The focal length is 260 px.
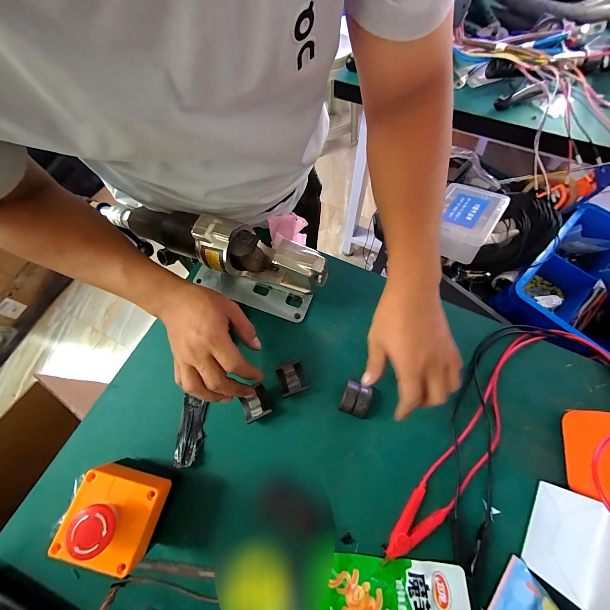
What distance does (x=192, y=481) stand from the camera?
31.4cm

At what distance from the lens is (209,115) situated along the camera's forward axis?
19.9 centimetres

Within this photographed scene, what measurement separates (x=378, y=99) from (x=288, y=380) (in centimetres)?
32.3

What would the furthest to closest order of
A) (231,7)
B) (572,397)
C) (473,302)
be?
1. (473,302)
2. (572,397)
3. (231,7)

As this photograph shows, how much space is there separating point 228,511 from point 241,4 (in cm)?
44.2

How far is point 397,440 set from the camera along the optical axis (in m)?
0.32

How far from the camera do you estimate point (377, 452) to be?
32.0 centimetres

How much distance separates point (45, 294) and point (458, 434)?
1839mm

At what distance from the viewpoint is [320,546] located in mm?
277

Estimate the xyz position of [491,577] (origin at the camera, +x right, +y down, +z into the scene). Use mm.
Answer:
(192, 281, 266)

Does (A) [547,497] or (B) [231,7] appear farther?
(A) [547,497]

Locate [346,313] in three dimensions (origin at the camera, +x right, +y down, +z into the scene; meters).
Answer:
(0.062, 0.012, 0.383)

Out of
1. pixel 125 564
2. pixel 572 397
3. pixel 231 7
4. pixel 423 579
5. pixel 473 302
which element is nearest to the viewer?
pixel 231 7

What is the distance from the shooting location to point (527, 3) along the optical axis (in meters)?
0.63

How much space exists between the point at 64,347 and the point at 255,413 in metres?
1.61

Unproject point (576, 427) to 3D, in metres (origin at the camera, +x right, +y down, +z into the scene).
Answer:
(0.314, 0.142, 0.297)

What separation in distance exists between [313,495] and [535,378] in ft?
1.07

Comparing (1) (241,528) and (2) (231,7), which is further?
(1) (241,528)

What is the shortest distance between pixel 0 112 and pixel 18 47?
0.177 ft

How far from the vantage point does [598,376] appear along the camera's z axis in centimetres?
33.6

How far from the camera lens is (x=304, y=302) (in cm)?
38.6

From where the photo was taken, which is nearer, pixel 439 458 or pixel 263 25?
pixel 263 25

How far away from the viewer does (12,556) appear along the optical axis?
0.985ft
